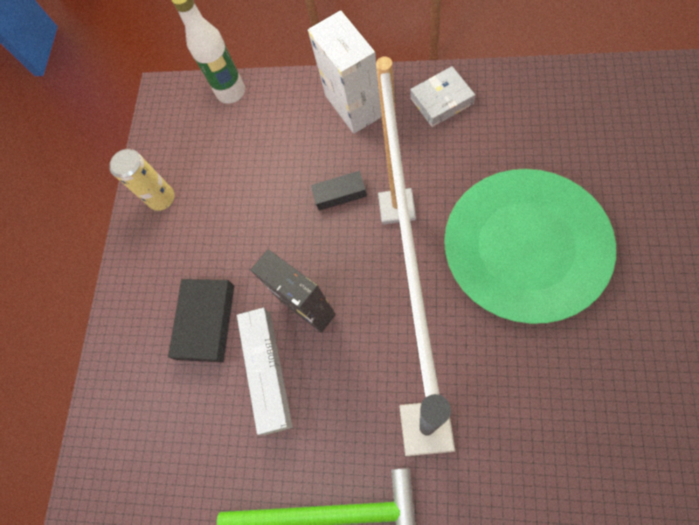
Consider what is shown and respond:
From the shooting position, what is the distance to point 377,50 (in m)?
1.776

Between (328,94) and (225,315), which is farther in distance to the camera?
(328,94)

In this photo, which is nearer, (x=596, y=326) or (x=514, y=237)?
(x=596, y=326)

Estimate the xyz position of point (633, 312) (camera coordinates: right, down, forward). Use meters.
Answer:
(0.435, 0.077, 0.796)

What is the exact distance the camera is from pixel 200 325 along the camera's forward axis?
0.840m

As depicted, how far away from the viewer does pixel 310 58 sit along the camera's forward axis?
1.801 m

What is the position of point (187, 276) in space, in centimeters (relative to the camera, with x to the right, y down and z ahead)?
(-28.3, 2.5, 90.9)

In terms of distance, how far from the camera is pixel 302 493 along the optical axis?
30.33 inches

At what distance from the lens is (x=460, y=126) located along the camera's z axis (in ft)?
3.084

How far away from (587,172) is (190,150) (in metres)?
0.719

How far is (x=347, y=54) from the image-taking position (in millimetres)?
812

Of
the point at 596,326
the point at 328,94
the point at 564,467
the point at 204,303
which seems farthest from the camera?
the point at 328,94

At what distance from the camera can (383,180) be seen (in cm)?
92.4

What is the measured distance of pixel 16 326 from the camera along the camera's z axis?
160.2 centimetres

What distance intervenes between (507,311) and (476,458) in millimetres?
223

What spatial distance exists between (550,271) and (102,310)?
2.488ft

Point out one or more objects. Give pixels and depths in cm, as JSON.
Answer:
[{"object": "block", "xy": [338, 191], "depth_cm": 89.6}, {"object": "box", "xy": [347, 71], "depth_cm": 81.0}, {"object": "bottle", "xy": [211, 53], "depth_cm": 89.7}]

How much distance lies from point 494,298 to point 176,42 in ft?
5.335
